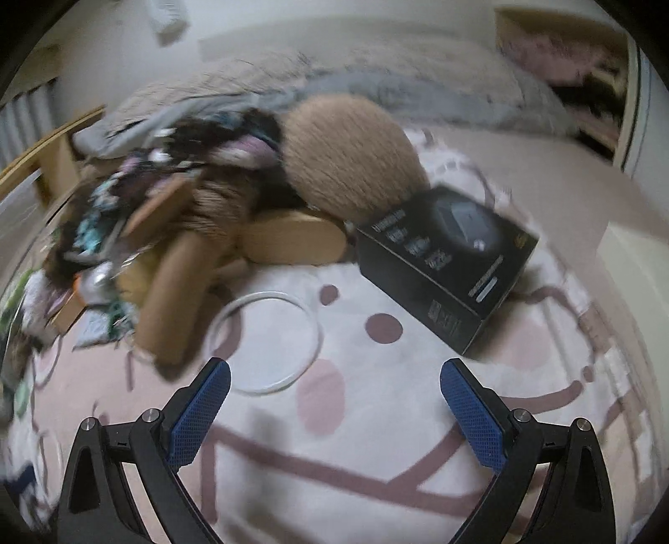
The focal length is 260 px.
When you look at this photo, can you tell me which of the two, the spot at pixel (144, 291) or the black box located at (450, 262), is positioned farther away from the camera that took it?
The spot at pixel (144, 291).
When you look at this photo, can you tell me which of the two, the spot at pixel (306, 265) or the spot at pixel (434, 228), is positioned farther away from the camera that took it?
The spot at pixel (306, 265).
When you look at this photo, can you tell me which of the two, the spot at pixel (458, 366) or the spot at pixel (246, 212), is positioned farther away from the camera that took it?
The spot at pixel (246, 212).
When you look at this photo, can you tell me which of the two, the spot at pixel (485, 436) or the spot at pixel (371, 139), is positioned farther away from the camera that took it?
The spot at pixel (371, 139).
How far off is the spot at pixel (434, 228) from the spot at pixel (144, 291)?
22.1 centimeters.
